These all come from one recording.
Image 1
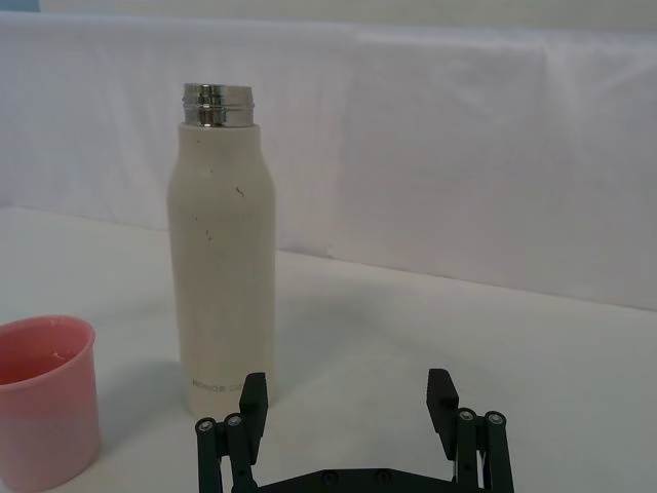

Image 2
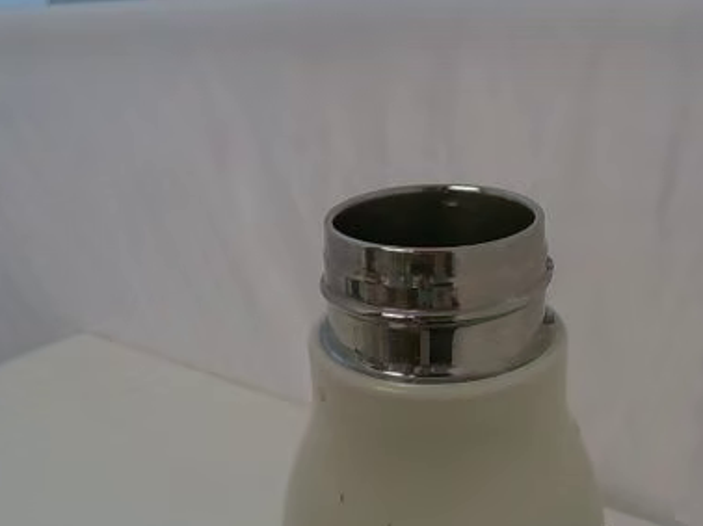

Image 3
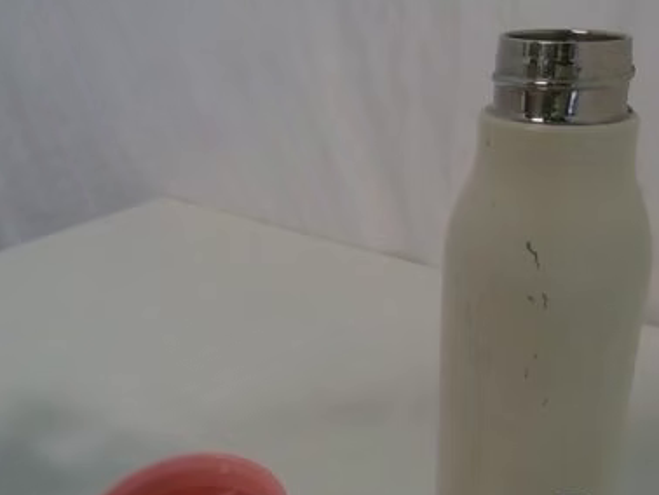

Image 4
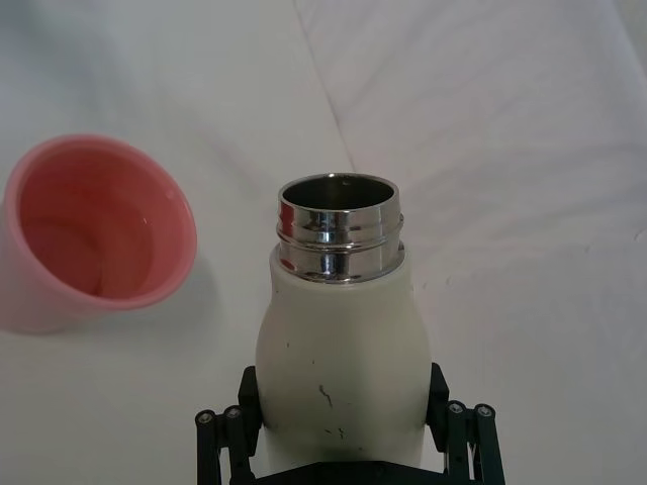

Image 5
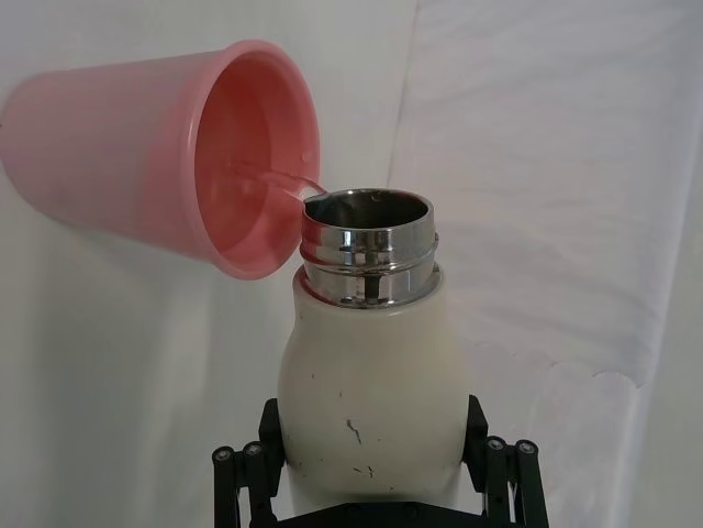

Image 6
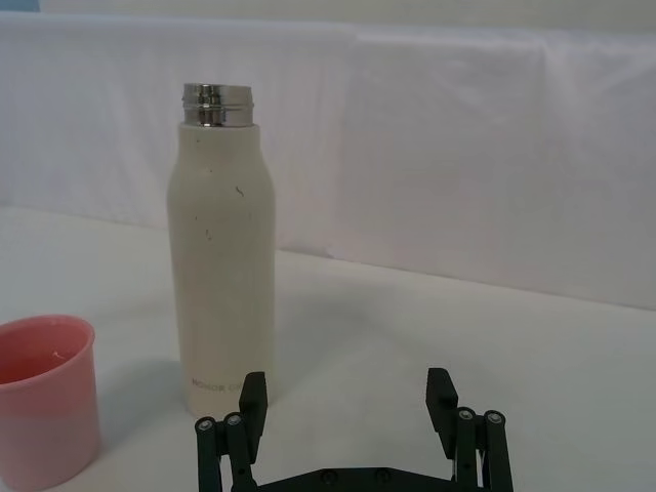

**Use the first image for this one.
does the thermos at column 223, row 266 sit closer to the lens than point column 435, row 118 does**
Yes

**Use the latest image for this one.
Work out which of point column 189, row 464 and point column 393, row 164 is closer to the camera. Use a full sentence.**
From the camera's viewpoint, the closer of point column 189, row 464 and point column 393, row 164 is point column 189, row 464.

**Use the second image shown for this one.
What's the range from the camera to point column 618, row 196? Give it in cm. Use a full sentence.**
The estimated depth of point column 618, row 196 from the camera is 39 centimeters.

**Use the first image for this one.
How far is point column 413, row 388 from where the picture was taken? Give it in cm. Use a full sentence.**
The estimated depth of point column 413, row 388 from the camera is 35 centimeters.

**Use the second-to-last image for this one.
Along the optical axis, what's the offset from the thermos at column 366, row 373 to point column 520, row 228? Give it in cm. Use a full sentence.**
Along the depth axis, point column 520, row 228 lies beyond the thermos at column 366, row 373 by 34 centimeters.

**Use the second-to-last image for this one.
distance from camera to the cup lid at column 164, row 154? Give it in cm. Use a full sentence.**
The cup lid at column 164, row 154 sits 10 centimeters from the camera.

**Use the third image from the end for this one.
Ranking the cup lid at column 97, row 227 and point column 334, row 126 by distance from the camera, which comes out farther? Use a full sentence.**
Of the cup lid at column 97, row 227 and point column 334, row 126, the camera is farther from point column 334, row 126.

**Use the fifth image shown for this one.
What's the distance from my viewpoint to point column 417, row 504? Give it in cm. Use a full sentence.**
The camera is separated from point column 417, row 504 by 13 centimeters.

